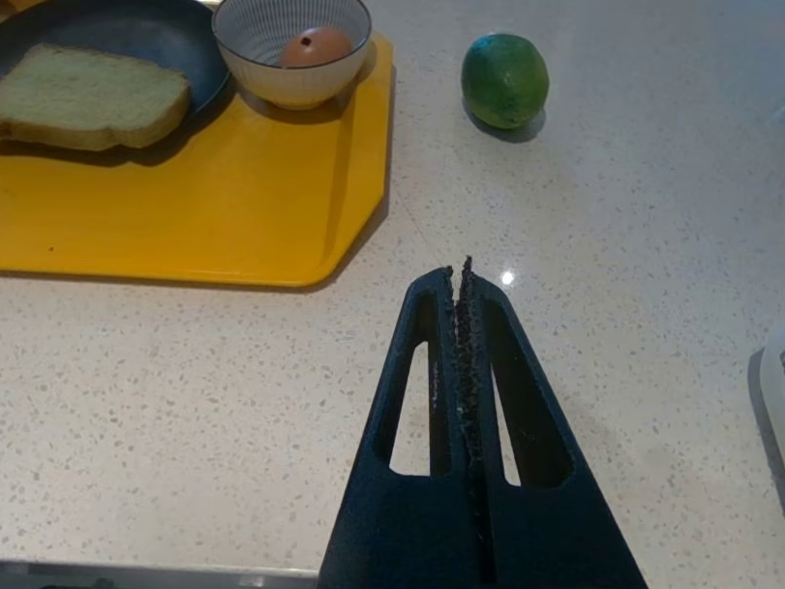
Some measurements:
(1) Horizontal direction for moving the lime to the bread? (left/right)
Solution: left
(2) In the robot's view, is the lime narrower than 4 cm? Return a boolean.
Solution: False
